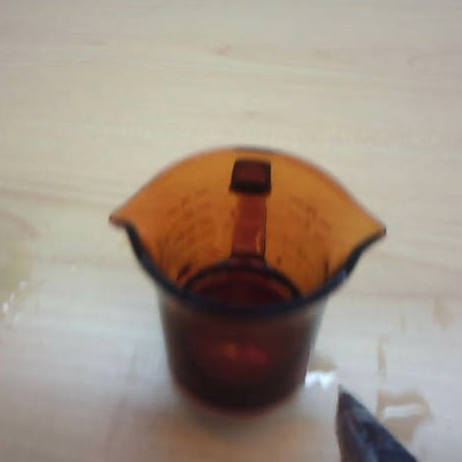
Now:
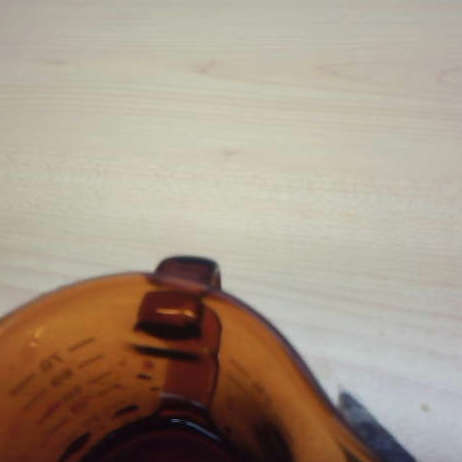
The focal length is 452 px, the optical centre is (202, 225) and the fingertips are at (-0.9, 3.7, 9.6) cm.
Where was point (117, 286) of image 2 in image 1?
[221, 155]
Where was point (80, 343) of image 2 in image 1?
[201, 190]
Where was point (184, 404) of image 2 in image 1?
[246, 253]
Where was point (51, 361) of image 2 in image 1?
[186, 199]
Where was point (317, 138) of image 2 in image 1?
[317, 104]
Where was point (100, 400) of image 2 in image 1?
[202, 239]
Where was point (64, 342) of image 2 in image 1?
[194, 188]
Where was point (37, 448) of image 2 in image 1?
[172, 260]
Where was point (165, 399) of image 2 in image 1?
[234, 248]
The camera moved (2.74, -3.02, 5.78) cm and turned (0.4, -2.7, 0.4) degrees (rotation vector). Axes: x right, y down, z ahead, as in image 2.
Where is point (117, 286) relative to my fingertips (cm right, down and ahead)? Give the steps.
Same point in image 1: (221, 155)
Lens distortion: small
Corrected for the turn = (221, 155) rotated by (-0.4, 2.7, -0.4) degrees = (242, 158)
Disparity in y = 158 - 286 = -128 px
Pixels from centre = 158 - 225 = -67 px
Depth = (focal length * move down - pixels from centre * move ahead) / disparity = (452 * (-3.02) - (-67) * 5.78) / (-128) = (-1365.04 - (-387.26)) / (-128) = -977.78 / (-128) = 7.6 cm
Right of the camera = (x - centre x) * depth / focal length = (117 - 202) * 7.6 / 452 = -1.4 cm
Down from the camera = (y - centre y) * depth / focal length = (286 - 225) * 7.6 / 452 = 1.0 cm
From the fingertips = (right, down, depth) - fingertips = (-1.4, 1.0, 7.6) - (-0.9, 3.7, 9.6) = (-0.5, -2.7, -2.0) cm
Is that point where the fingertips would close? no
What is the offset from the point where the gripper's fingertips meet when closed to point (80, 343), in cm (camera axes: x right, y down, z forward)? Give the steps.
Same point in image 1: (201, 190)
Lens distortion: small
Corrected for the turn = (201, 190) rotated by (-0.4, 2.7, -0.4) degrees = (222, 193)
Disparity in y = 193 - 343 = -150 px
Pixels from centre = 193 - 225 = -32 px
Depth = (focal length * move down - pixels from centre * move ahead) / disparity = (452 * (-3.02) - (-32) * 5.78) / (-150) = (-1365.04 - (-184.96)) / (-150) = -1180.08 / (-150) = 7.9 cm
Right of the camera = (x - centre x) * depth / focal length = (80 - 202) * 7.9 / 452 = -2.1 cm
Down from the camera = (y - centre y) * depth / focal length = (343 - 225) * 7.9 / 452 = 2.1 cm
From the fingertips = (right, down, depth) - fingertips = (-2.1, 2.1, 7.9) - (-0.9, 3.7, 9.6) = (-1.2, -1.6, -1.7) cm
Is that point where the fingertips would close? no
